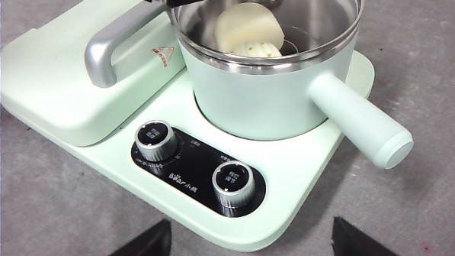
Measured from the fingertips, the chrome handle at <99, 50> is 25.1 cm away.
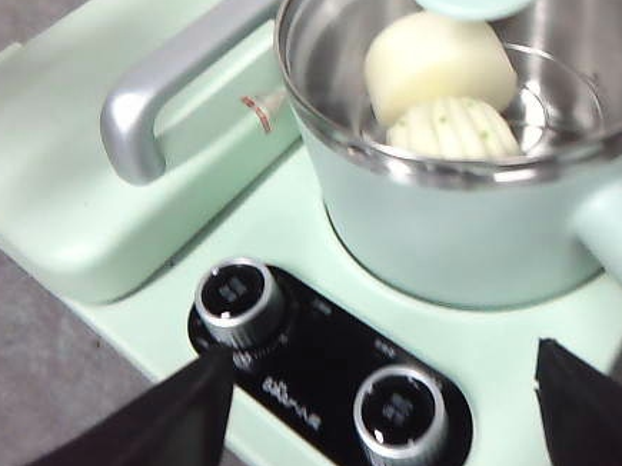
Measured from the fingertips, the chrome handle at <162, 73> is 20.3 cm away.
